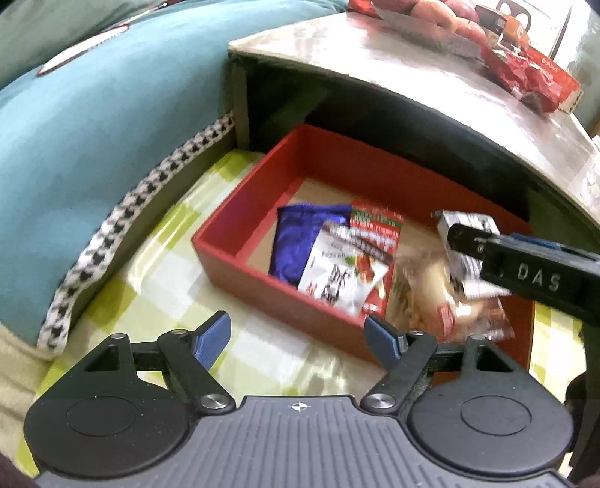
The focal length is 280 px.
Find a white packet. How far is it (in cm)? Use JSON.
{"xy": [344, 266], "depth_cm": 23.4}
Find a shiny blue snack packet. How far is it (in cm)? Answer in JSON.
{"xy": [300, 222], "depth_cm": 27.8}
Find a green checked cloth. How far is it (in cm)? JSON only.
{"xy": [163, 290], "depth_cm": 24.6}
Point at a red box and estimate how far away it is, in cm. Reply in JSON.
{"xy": [374, 175], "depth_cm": 29.3}
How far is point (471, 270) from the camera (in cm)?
17.1
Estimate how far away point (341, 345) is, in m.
0.218
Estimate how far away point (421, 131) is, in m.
0.229
